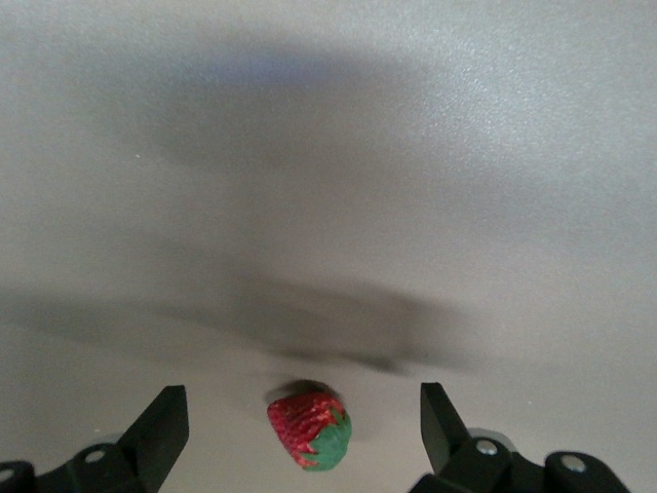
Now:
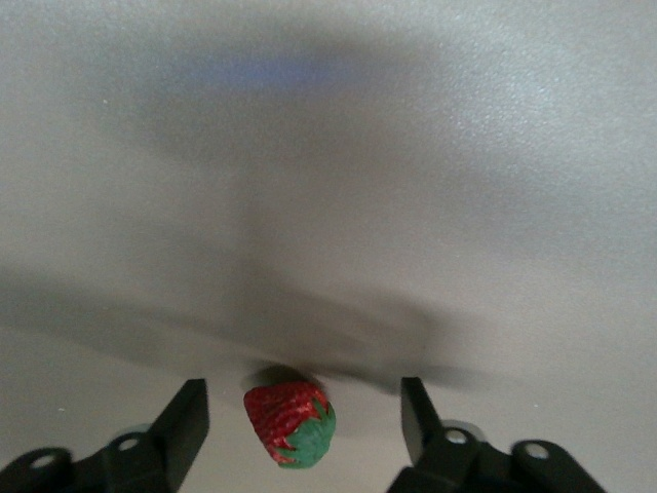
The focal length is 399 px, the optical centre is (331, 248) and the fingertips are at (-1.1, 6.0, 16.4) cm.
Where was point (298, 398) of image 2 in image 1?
[317, 407]
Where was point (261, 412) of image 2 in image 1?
[284, 422]
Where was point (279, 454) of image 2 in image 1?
[303, 458]
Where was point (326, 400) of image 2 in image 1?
[342, 407]
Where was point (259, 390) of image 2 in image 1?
[281, 402]
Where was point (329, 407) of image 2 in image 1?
[344, 413]
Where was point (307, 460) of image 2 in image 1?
[328, 462]
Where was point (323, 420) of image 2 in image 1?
[341, 426]
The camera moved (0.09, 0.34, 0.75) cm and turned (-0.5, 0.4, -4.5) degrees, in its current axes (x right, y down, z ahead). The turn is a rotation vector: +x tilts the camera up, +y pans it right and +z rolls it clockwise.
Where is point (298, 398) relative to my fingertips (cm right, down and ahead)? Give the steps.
In image 1: (317, 407)
Lens distortion: small
With the camera's turn undone = (317, 407) rotated by (0.5, -0.4, 4.5) degrees = (302, 401)
Disparity in x = 302 - 298 = 4 px, too small to triangulate
Depth by eye: about 15.3 cm
Right of the camera = (x - centre x) * depth / focal length = (298 - 331) * 15.3 / 399 = -1.3 cm
Down from the camera = (y - centre y) * depth / focal length = (398 - 248) * 15.3 / 399 = 5.8 cm
Offset = (right, down, depth) - fingertips = (-1.3, 5.8, 15.3) - (-1.1, 6.0, 16.4) = (-0.2, -0.2, -1.1) cm
Would closing now pinch that exact spot? yes
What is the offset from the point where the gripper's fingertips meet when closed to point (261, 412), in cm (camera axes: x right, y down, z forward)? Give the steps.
In image 1: (284, 422)
Lens distortion: small
With the camera's turn undone = (284, 422) rotated by (0.5, -0.4, 4.5) degrees = (268, 414)
Disparity in x = 268 - 261 = 7 px, too small to triangulate
Depth by eye: about 15.4 cm
Right of the camera = (x - centre x) * depth / focal length = (261 - 331) * 15.4 / 399 = -2.7 cm
Down from the camera = (y - centre y) * depth / focal length = (412 - 248) * 15.4 / 399 = 6.3 cm
Offset = (right, down, depth) - fingertips = (-2.7, 6.3, 15.4) - (-1.1, 6.0, 16.4) = (-1.6, 0.3, -1.0) cm
Would closing now pinch that exact spot? yes
